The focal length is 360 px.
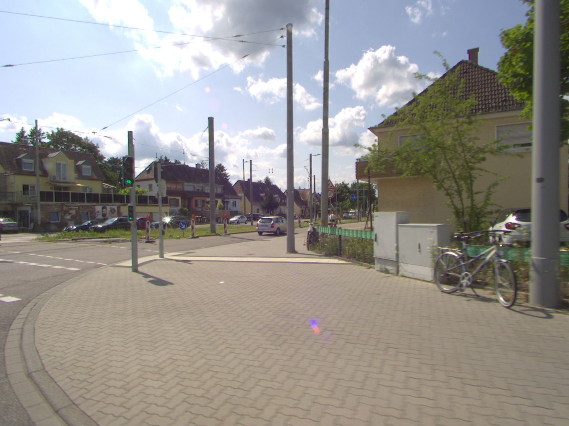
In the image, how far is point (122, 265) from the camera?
1103 centimetres

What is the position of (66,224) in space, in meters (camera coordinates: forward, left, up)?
(38.14, 24.03, -1.18)

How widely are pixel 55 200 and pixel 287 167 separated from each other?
115 feet

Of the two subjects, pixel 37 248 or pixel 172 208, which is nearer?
pixel 37 248

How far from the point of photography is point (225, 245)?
61.4ft

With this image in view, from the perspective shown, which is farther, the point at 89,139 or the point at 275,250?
the point at 89,139

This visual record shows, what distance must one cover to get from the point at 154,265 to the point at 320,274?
5560 mm

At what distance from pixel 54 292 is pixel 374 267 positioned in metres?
7.43

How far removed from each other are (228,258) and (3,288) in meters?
6.43

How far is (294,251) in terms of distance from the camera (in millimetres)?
13491

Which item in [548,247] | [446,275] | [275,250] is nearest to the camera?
[548,247]

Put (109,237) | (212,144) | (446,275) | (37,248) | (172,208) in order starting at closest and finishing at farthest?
(446,275) → (37,248) → (109,237) → (212,144) → (172,208)

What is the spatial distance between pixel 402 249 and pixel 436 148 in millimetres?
2320

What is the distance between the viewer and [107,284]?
310 inches

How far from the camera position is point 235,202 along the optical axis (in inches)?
3086

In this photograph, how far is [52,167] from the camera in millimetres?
42035

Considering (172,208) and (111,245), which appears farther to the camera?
(172,208)

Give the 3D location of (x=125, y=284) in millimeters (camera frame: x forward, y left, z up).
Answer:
(7883, 3614, -1557)

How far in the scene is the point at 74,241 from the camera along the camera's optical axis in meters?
21.7

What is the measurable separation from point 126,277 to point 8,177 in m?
40.4

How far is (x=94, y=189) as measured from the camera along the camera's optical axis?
155 feet

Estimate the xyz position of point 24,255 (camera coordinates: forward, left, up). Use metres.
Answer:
(13.46, 10.19, -1.62)

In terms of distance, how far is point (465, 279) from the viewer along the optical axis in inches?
233
